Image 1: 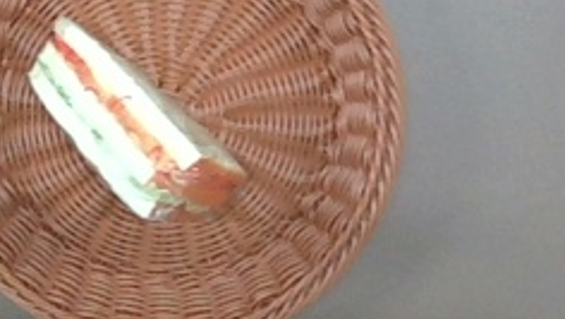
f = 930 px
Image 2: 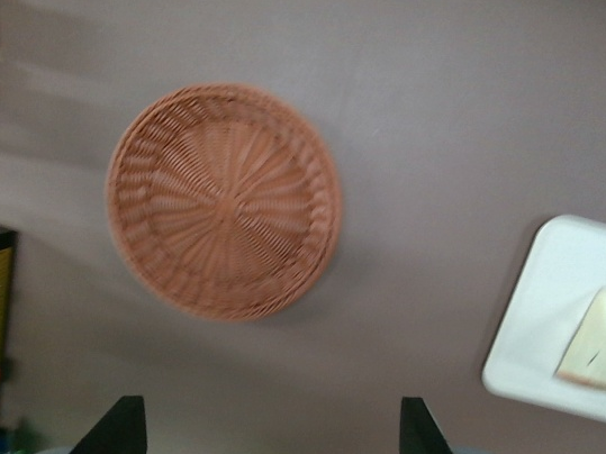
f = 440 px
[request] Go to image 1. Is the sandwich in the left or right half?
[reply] left
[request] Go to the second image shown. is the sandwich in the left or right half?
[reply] right
